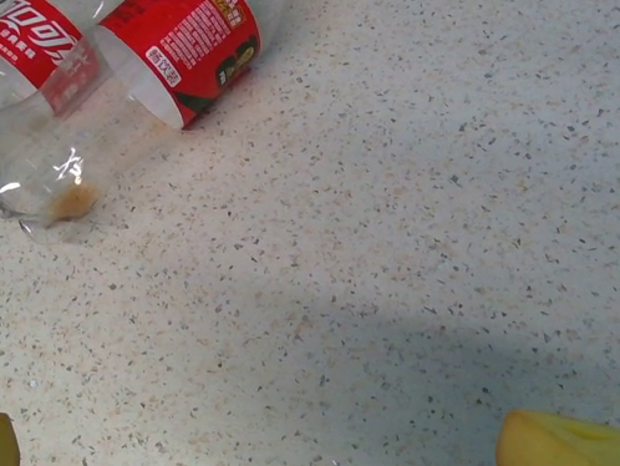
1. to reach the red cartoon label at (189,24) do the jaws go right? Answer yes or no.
no
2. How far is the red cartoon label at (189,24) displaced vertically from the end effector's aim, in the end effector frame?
up 3 inches
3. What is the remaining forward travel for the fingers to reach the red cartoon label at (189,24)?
8 inches
